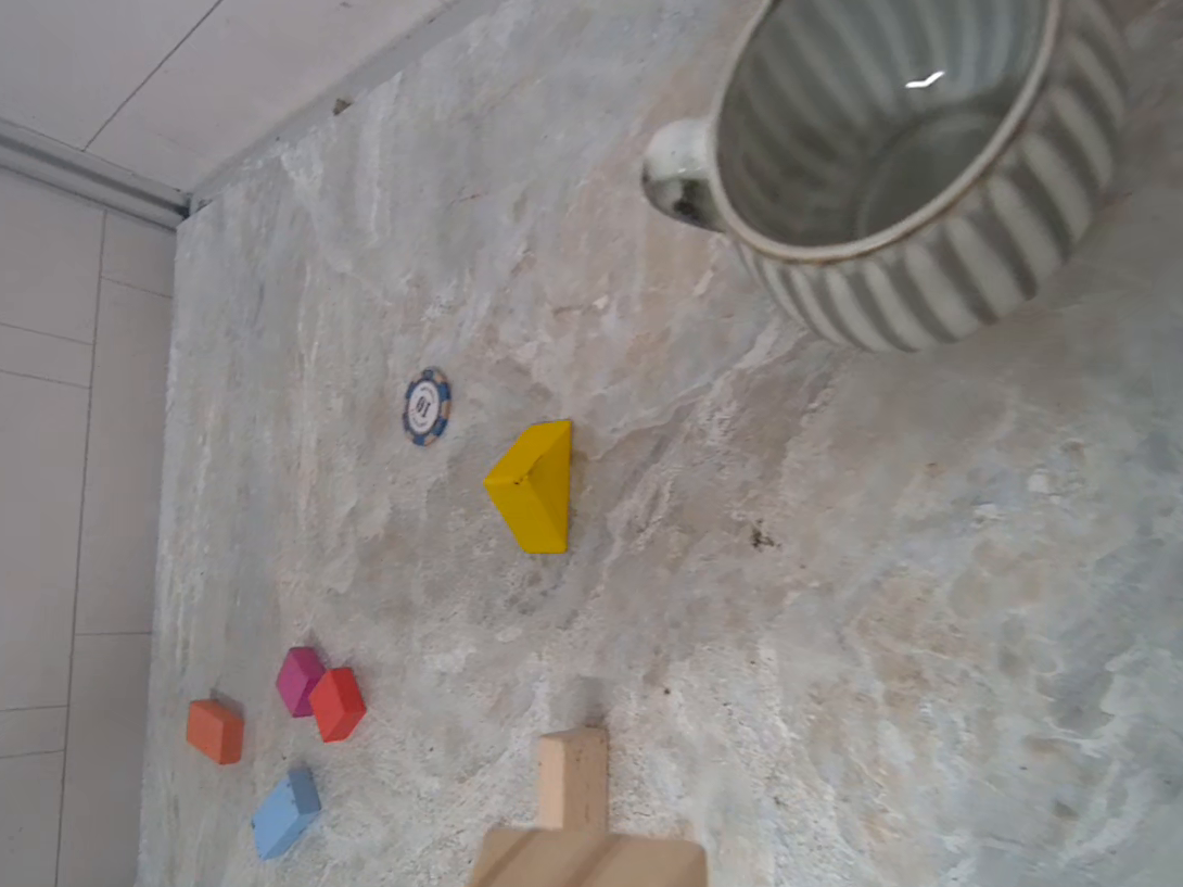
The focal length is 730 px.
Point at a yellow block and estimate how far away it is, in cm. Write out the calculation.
Pixel: (533, 477)
Endpoints: (484, 484), (569, 487)
Apparent size = sqrt((569 - 484)^2 + (487 - 484)^2) = 85 px
Actual size: about 3.8 cm
Depth = focal length * actual size / apparent size = 730 * 3.8 / 85 = 32.6 cm
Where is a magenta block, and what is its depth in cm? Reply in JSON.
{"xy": [301, 671], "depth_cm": 45.9}
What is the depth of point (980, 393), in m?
0.231
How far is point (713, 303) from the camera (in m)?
0.297
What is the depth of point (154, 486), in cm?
71.2
